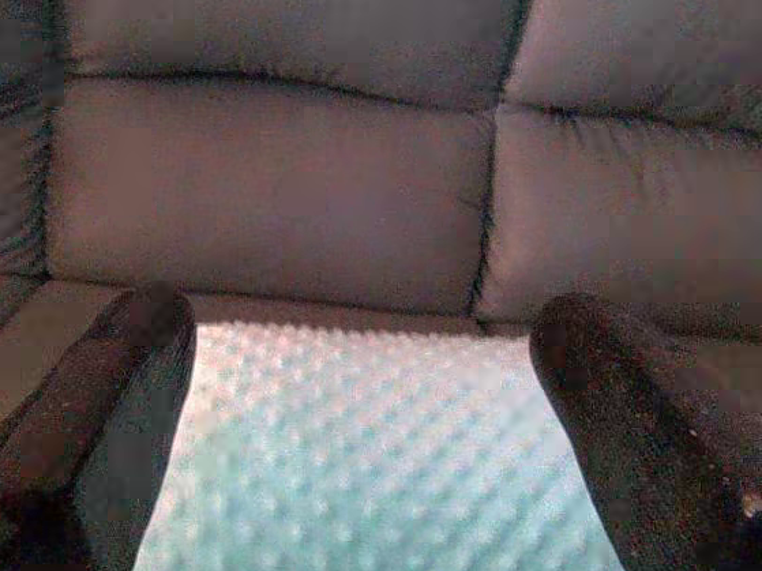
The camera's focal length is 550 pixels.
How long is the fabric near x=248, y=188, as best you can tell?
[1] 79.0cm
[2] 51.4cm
[2] 51.4cm
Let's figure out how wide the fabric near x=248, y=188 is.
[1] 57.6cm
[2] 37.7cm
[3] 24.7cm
[3] 24.7cm
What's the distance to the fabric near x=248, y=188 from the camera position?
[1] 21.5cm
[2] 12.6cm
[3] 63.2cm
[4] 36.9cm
[3] 63.2cm
